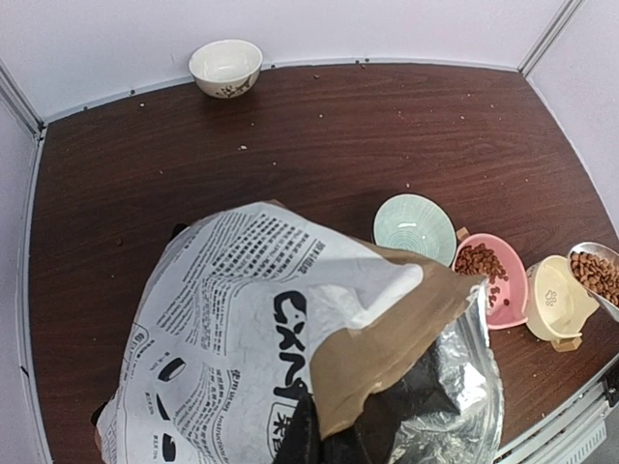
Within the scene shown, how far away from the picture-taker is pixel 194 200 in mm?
420

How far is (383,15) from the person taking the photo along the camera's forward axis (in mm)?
508

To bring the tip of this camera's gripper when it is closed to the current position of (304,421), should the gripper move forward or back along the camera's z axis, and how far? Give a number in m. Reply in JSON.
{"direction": "back", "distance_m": 0.018}

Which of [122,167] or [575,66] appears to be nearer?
[122,167]

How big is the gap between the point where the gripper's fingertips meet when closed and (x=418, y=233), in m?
0.348

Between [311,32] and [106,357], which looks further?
[311,32]

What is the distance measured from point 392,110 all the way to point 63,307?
0.601 metres

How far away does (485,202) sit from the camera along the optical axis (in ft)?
1.597

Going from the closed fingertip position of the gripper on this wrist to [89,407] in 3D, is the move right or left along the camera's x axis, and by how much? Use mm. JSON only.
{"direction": "left", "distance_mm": 284}

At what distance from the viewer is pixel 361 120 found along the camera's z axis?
51.3 cm

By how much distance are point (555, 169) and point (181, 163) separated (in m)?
0.716

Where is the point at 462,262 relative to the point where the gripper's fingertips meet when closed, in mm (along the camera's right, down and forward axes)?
(189, -26, 305)

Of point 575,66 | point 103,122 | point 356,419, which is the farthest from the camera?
point 575,66

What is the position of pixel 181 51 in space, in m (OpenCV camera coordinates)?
(-0.237, -0.329, 0.466)

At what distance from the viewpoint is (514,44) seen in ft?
2.039

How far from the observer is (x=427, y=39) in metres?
0.577

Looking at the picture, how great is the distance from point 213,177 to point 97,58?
0.318 meters

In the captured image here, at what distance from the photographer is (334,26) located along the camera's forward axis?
509 mm

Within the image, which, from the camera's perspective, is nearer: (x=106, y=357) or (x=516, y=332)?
(x=106, y=357)

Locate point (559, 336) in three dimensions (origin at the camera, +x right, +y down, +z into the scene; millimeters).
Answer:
(348, 137, 367)

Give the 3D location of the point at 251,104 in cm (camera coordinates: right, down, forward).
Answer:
(-10.8, -22.5, 49.7)

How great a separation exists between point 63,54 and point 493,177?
77.4 cm

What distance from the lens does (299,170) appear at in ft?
1.507

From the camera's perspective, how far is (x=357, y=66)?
0.570 metres

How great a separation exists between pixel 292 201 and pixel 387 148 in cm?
18.3

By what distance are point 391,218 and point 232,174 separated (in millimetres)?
226

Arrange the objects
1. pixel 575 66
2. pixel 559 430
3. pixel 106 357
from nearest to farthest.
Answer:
pixel 106 357 → pixel 559 430 → pixel 575 66
